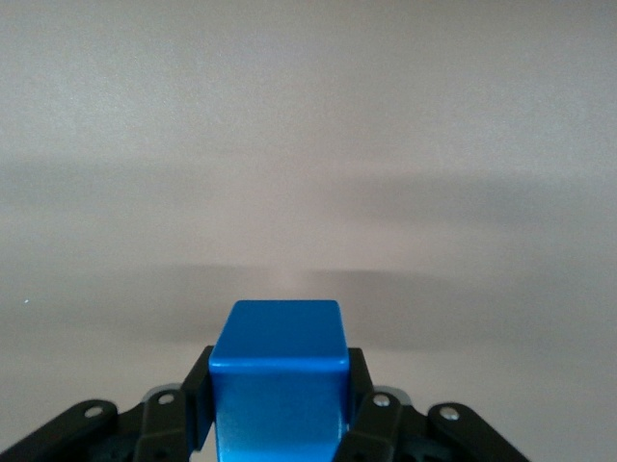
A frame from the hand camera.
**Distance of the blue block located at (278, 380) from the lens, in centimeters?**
~13.4 cm

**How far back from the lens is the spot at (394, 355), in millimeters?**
~278 mm

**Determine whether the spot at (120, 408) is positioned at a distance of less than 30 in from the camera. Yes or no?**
Yes

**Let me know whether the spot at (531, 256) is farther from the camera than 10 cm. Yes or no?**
Yes

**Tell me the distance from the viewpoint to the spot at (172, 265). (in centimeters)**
~26.2 cm

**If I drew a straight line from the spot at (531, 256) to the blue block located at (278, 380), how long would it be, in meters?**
~0.212 m

